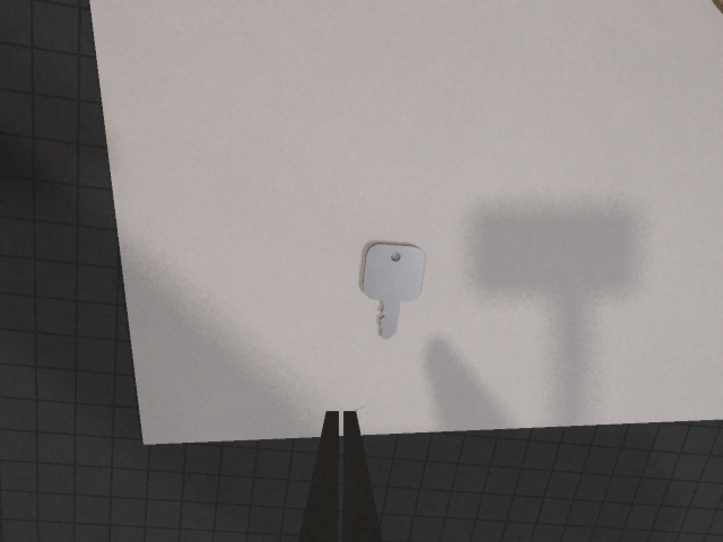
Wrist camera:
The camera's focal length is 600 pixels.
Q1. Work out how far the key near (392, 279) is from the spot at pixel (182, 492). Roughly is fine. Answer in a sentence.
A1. The vector from the key near (392, 279) to the spot at pixel (182, 492) has a length of 0.14 m.

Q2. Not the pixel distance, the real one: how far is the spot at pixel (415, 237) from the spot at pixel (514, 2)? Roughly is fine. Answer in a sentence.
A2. As the crow flies, the spot at pixel (415, 237) to the spot at pixel (514, 2) is 0.10 m.

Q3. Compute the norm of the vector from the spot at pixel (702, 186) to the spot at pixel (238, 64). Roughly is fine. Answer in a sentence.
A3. Measured in 3D, the distance from the spot at pixel (702, 186) to the spot at pixel (238, 64) is 0.19 m.

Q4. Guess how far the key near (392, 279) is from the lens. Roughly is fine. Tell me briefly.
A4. The camera depth at the key near (392, 279) is 0.25 m.

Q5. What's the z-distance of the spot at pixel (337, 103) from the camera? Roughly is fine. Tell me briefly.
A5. The depth of the spot at pixel (337, 103) is 0.23 m.

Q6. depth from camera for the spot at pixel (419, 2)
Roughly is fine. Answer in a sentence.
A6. Judging by eye, the spot at pixel (419, 2) is 0.22 m from the camera.

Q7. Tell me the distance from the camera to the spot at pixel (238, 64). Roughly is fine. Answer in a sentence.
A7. Seen from the camera, the spot at pixel (238, 64) lies at a depth of 0.22 m.

